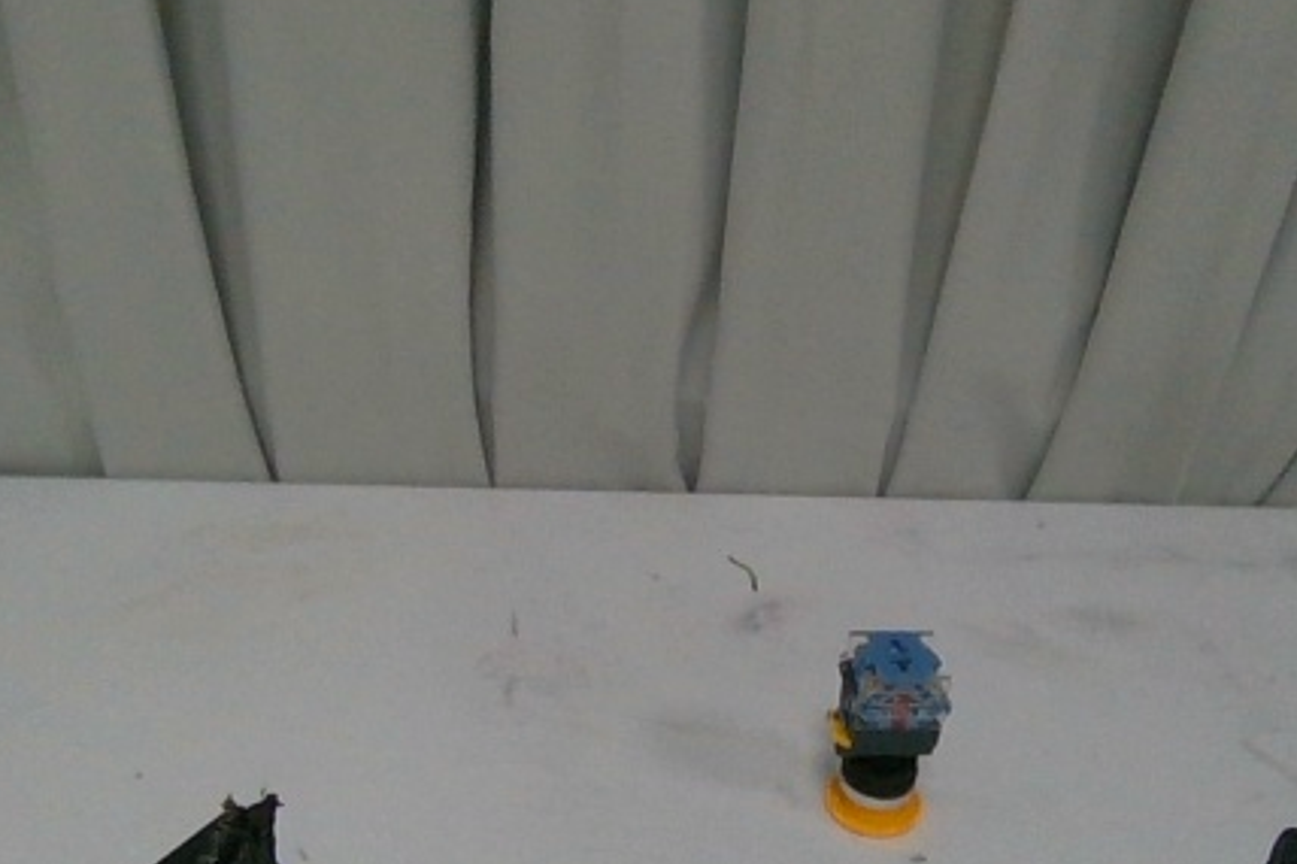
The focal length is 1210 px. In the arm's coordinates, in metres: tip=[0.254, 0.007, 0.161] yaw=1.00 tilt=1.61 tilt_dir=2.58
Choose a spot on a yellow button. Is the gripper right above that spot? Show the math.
Yellow button: pixel (886, 732)
Going straight down, the gripper lands: below the image
Gap right in the image ≈ 0.086 m
Gap up in the image ≈ 0.279 m
Image right, in the arm's axes = (cos(yaw), sin(yaw)) = (cos(1.00), sin(1.00)) = (0.540, 0.841)
Image up, in the arm's axes = (-sin(yaw), cos(yaw)) = (-0.841, 0.540)
Move = gap right × image right + gap up × image up = 0.086 × (0.540, 0.841) + 0.279 × (-0.841, 0.540) = (-0.188, 0.223) m
Target = tip + move = (0.254, 0.007) + (-0.188, 0.223) = (0.066, 0.230) m
Length of the move = √((-0.188)² + 0.223²) = 0.292 m
Lined up (within 0.02 m)? 0.292 ≥ 0.02, so no
